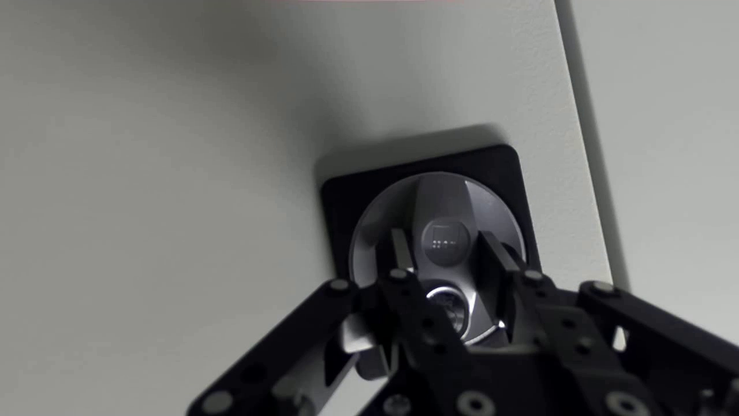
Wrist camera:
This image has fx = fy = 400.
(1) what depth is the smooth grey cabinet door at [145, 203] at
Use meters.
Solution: 0.164 m
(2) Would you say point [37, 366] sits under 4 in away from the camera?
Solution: no
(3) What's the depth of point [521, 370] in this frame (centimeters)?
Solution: 8.6 cm
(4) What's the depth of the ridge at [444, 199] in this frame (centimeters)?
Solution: 16.4 cm
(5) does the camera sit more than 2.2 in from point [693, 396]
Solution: yes
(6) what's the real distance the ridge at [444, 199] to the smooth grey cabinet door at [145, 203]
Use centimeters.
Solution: 12.4 cm
